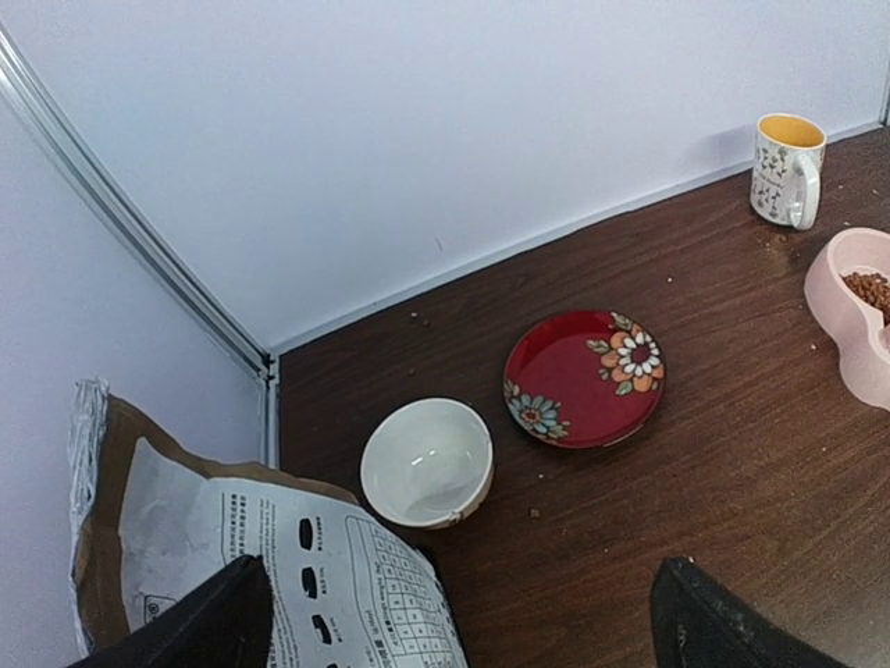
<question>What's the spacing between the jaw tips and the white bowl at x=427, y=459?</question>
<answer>33.5cm</answer>
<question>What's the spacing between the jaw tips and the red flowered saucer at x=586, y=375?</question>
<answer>37.5cm</answer>
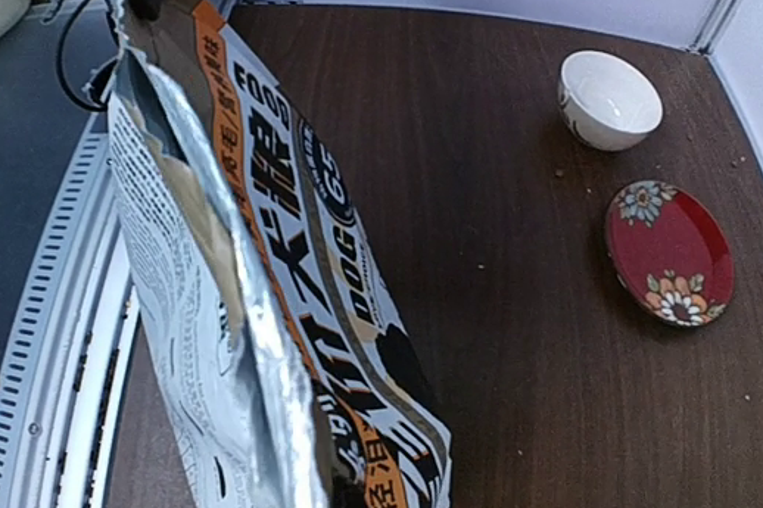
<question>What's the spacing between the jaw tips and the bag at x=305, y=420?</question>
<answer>3.7cm</answer>
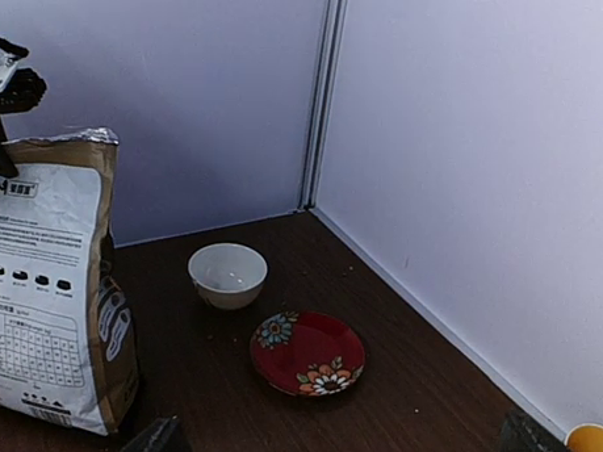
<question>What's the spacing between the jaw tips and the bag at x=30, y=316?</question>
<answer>39.6cm</answer>
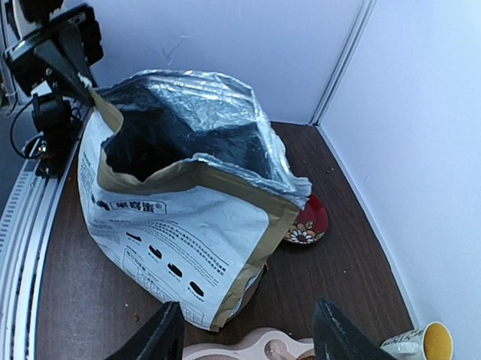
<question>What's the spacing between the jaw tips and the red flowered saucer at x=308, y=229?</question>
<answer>44.6cm</answer>
